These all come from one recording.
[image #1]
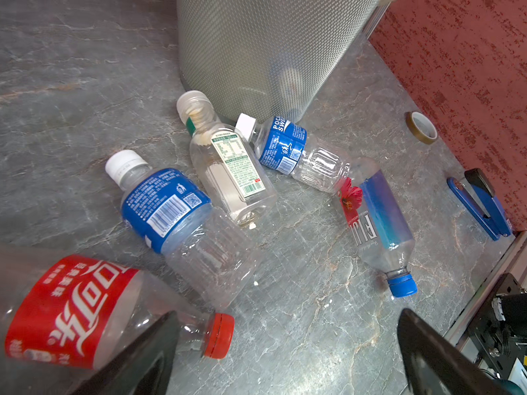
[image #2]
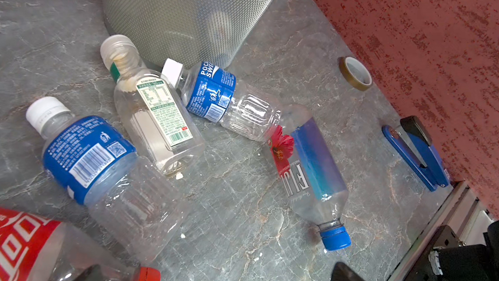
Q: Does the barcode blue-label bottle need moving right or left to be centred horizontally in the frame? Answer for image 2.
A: right
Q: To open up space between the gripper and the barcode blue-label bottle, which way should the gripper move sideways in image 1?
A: right
